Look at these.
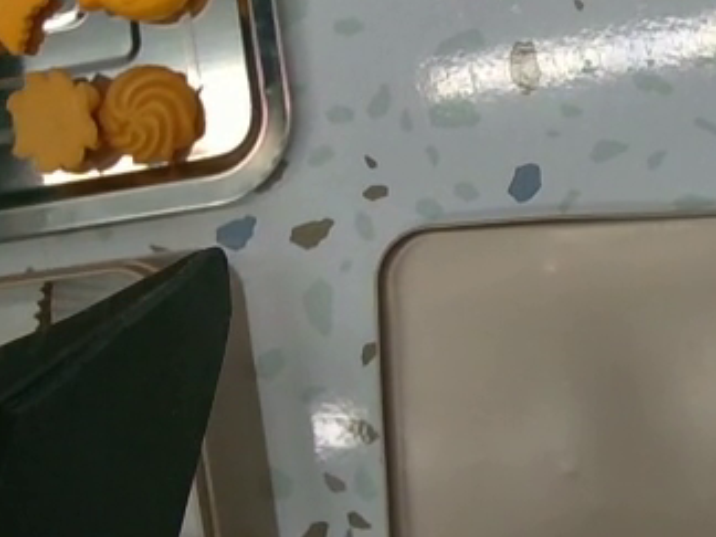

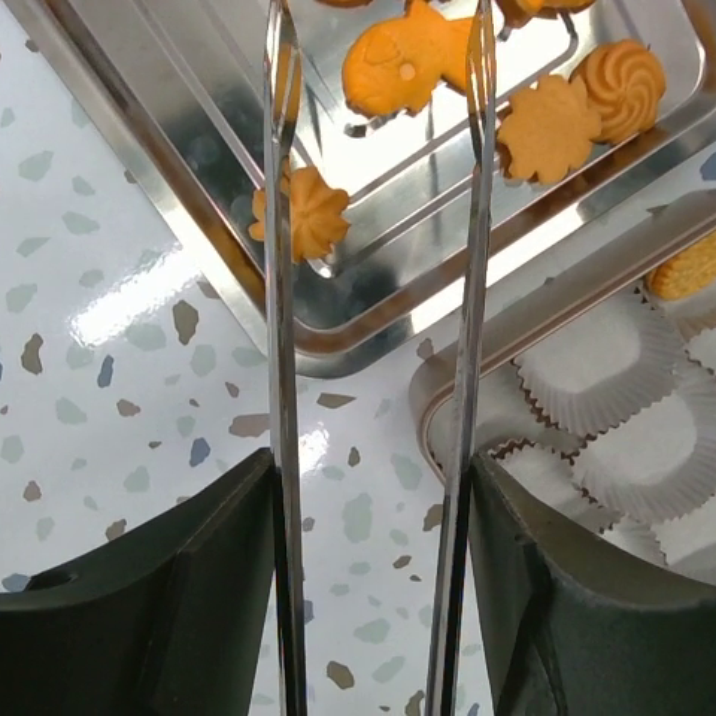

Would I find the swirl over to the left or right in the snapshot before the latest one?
Left.
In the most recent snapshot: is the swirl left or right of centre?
Right.
